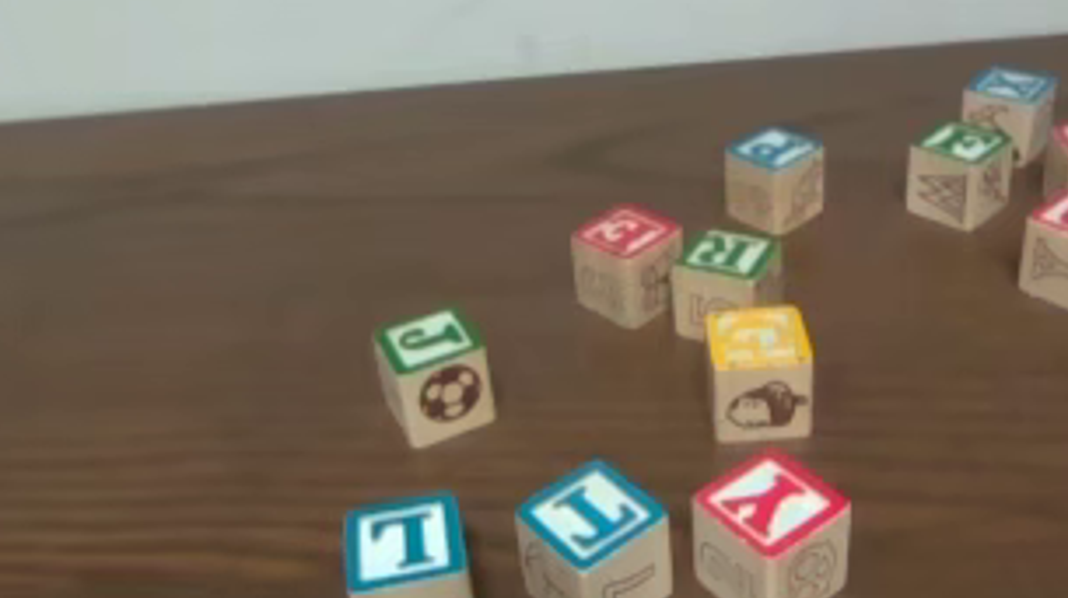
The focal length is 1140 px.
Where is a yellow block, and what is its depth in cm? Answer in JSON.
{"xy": [758, 337], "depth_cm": 35.4}
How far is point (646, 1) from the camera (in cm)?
60.2
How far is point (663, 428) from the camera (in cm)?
36.7
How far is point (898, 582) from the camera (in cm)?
30.6
